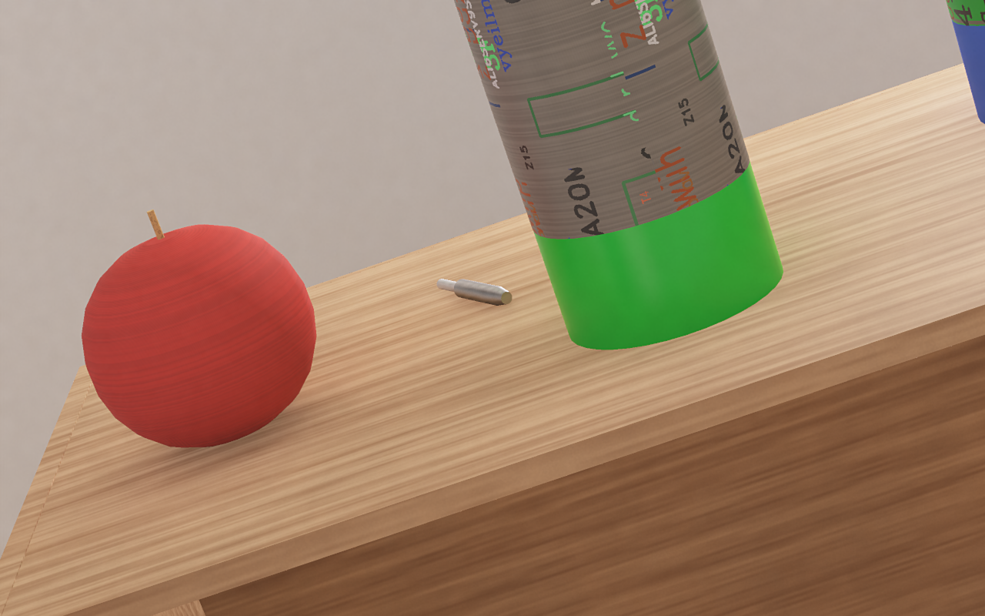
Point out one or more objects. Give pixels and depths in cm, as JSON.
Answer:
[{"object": "plug", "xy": [476, 291], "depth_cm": 79.7}]

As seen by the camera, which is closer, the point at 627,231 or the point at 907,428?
the point at 627,231

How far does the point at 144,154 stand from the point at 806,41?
152.9 cm

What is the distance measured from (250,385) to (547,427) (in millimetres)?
114

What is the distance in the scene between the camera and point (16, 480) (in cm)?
459.0

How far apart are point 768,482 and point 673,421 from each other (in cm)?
31.2

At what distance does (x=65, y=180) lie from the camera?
15.335 feet

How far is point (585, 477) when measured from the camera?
0.93 meters

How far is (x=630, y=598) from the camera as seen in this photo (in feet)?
3.12

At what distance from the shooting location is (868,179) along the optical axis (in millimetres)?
785

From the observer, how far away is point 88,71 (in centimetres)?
471.5

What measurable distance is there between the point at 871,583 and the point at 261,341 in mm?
362

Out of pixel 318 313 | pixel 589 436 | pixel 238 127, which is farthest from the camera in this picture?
pixel 238 127

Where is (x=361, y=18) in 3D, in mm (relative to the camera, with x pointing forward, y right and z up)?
(5232, -320, 705)

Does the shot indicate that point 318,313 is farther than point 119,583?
Yes

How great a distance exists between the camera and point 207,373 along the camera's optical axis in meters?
0.71

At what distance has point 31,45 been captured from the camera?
15.152 feet

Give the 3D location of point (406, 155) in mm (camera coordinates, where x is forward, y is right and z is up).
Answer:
(5327, -213, 380)
